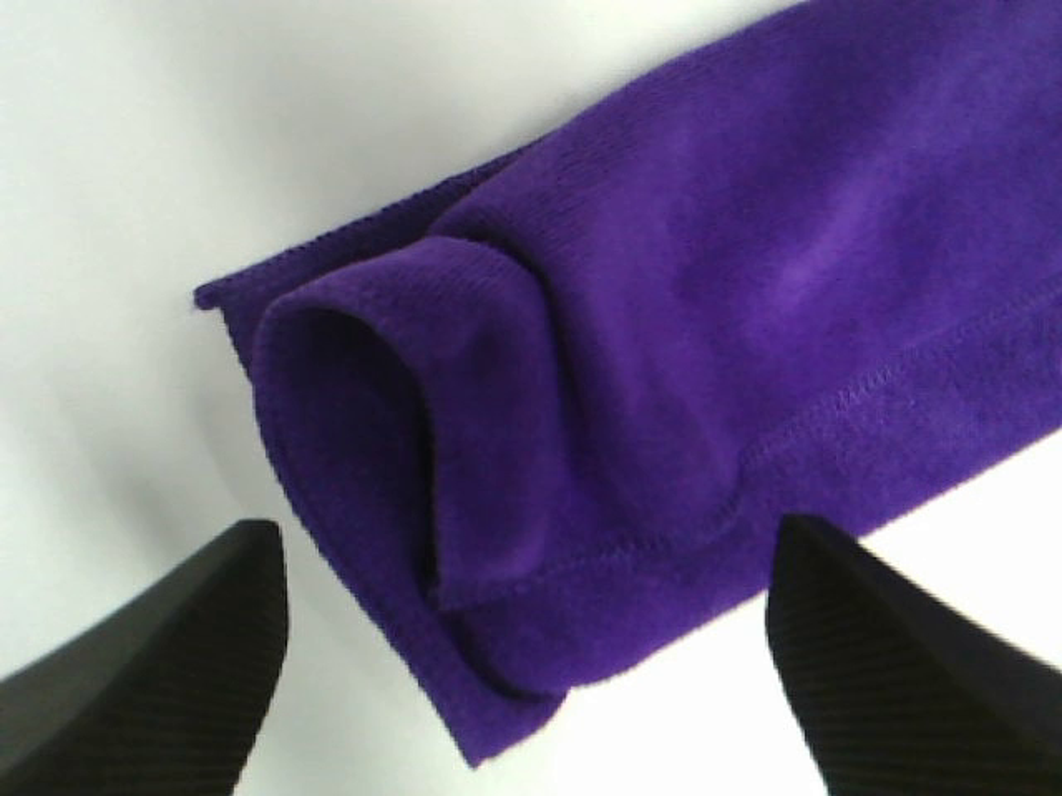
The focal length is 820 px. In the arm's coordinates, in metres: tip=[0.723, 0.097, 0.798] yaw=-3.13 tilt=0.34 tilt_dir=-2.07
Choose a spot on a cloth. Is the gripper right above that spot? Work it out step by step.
Cloth: pixel (747, 299)
Where the gripper would land: (480, 496)
Offset right in the picture ≈ 0.061 m
Offset up in the picture ≈ 0.042 m
Picture right, in the arm's axes = (cos(yaw), sin(yaw)) = (cos(-3.13), sin(-3.13)) = (-1.000, -0.012)
Picture up, in the arm's axes = (-sin(yaw), cos(yaw)) = (0.012, -1.000)
Move = offset right · picture right + offset up · picture up = 0.061 · (-1.000, -0.012) + 0.042 · (0.012, -1.000) = (-0.060, -0.043) m
Goal = tip + move = (0.723, 0.097) + (-0.060, -0.043) = (0.663, 0.054) m
Distance to move = √((-0.060)² + (-0.043)²) = 0.074 m
Lined up (within 0.02 m)? 0.074 ≥ 0.02, so no
